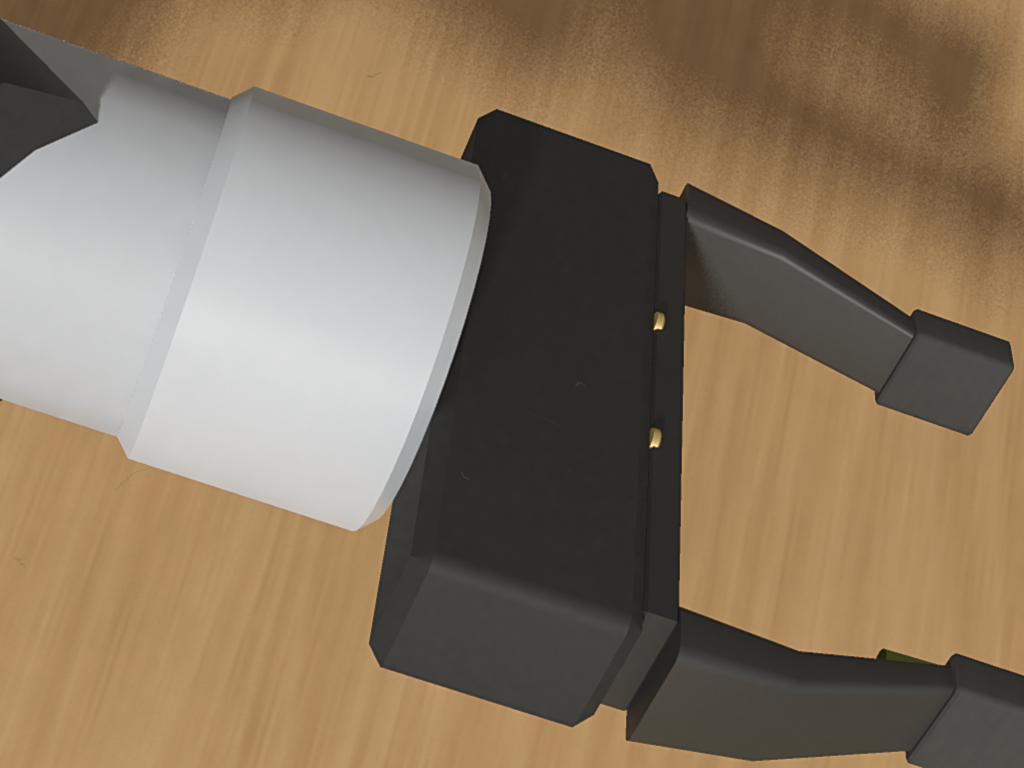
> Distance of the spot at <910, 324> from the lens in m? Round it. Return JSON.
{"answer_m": 0.47}
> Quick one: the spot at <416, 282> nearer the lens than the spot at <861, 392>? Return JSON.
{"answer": true}
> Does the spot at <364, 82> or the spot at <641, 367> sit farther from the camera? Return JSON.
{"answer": "spot at <364, 82>"}
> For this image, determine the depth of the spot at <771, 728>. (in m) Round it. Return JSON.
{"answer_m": 0.38}
